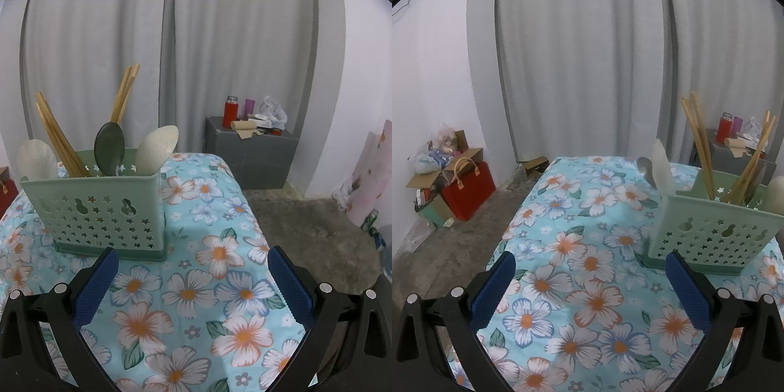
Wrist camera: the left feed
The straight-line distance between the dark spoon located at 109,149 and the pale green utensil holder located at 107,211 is 6 centimeters.
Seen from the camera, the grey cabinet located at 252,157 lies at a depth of 103 centimeters.
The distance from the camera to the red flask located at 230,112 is 94 centimeters.
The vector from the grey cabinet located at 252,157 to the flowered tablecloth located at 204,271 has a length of 93 centimeters.
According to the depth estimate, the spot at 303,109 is 111 centimeters from the camera.
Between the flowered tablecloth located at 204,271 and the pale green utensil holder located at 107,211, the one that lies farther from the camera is the flowered tablecloth.
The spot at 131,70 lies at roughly 16 centimeters from the camera.
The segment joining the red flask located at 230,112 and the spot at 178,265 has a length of 93 centimeters.
